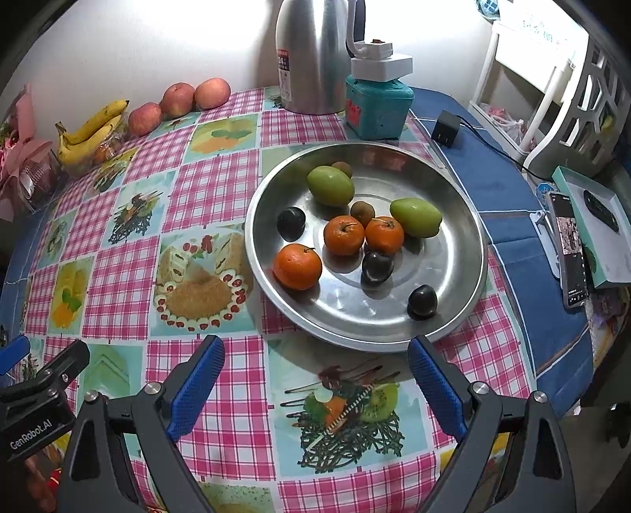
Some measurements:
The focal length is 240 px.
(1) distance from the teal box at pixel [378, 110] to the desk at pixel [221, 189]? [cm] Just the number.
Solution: 22.5
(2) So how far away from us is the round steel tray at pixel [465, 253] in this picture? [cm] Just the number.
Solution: 21.1
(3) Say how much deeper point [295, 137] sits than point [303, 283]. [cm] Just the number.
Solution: 11.8
